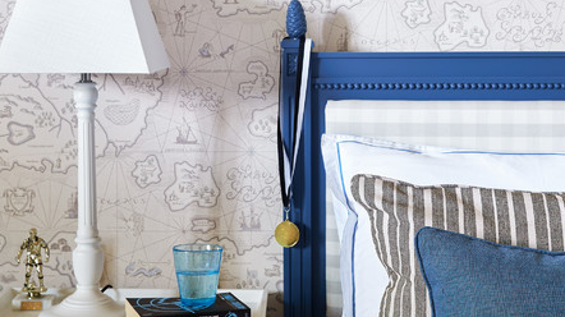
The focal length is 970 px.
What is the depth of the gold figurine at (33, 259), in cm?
212.5
